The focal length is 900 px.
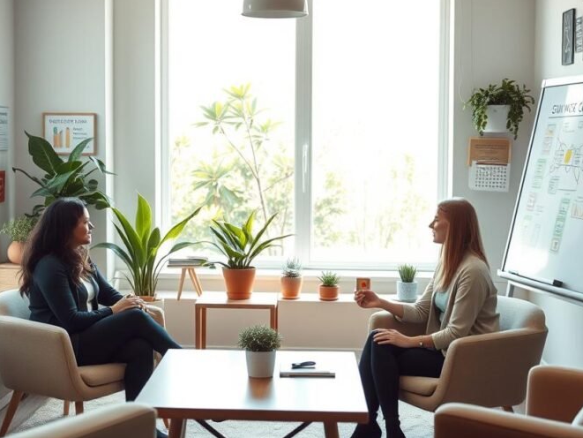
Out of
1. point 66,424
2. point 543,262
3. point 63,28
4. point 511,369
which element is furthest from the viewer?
point 63,28

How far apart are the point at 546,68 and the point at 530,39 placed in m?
0.33

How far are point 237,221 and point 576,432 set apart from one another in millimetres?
3982

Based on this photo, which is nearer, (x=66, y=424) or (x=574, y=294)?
(x=66, y=424)

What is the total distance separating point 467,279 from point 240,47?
2.73 meters

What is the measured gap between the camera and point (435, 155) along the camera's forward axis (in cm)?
594

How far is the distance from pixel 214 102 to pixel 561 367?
11.6 ft

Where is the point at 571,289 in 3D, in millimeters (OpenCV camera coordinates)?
(1258, 316, 4117)

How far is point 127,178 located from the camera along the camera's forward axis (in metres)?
5.77

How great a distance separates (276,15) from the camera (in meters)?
4.05

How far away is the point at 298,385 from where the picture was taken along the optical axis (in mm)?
3374

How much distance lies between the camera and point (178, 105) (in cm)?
596

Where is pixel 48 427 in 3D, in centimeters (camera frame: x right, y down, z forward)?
(-59, 50, 216)

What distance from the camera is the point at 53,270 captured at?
3.93 metres

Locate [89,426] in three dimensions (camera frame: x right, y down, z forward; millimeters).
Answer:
(-500, 514, 2211)

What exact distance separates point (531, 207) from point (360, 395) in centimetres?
188

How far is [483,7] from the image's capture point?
564 cm

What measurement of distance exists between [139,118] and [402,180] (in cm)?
175

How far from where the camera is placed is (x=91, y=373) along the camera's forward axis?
3.83m

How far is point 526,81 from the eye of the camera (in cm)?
566

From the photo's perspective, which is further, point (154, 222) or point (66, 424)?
point (154, 222)

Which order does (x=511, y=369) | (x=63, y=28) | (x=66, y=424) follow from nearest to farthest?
(x=66, y=424) → (x=511, y=369) → (x=63, y=28)
